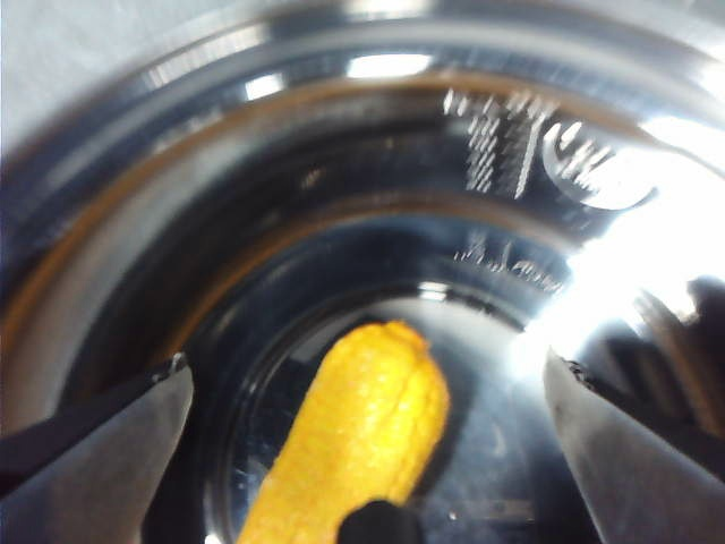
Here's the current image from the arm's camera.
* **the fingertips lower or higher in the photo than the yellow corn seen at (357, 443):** higher
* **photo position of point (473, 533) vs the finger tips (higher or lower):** lower
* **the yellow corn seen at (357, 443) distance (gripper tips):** 23 mm
